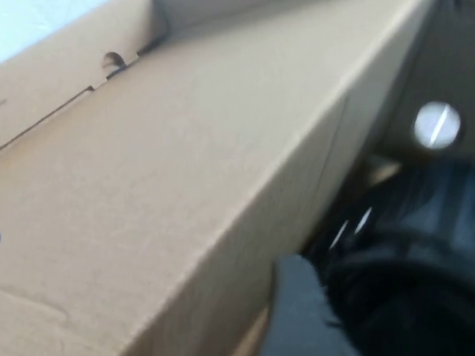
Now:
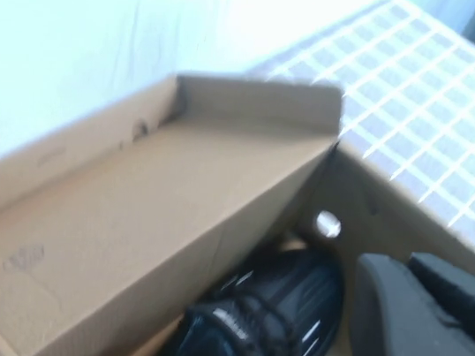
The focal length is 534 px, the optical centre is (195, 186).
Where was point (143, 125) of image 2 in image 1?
[116, 56]
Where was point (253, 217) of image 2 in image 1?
[362, 104]
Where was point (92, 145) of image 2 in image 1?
[46, 91]
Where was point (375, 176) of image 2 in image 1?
out of view
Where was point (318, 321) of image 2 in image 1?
out of view
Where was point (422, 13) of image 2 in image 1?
out of view
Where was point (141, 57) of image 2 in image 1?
out of view
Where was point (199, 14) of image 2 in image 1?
out of view
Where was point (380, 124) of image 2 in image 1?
hidden
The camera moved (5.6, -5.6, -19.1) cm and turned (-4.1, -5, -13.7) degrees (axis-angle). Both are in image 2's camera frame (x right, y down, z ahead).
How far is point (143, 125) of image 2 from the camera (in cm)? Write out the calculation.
Same point in image 1: (116, 56)
Lens distortion: small
Corrected for the turn = (116, 56) rotated by (4.1, 5, 13.7) degrees = (200, 6)
Parallax in y = 6 - 125 = -119 px
Pixels from centre = 6 - 186 = -180 px
Depth = (focal length * move down - pixels from centre * move ahead) / parallax = (534 * (-5.6) - (-180) * (-19.1)) / (-119) = (-2990.4 - 3438) / (-119) = -6428.4 / (-119) = 54.0 cm
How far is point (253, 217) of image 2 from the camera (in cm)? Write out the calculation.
Same point in image 1: (362, 104)
Lens distortion: small
Corrected for the turn = (362, 104) rotated by (4.1, 5, 13.7) degrees = (437, 111)
Parallax in x = 437 - 253 = 184 px
Pixels from centre = 437 - 195 = 242 px
Depth = (focal length * move right - pixels from centre * move ahead) / parallax = (534 * 5.6 - 242 * (-19.1)) / 184 = (2990.4 - (-4622.2)) / 184 = 7612.6 / 184 = 41.4 cm
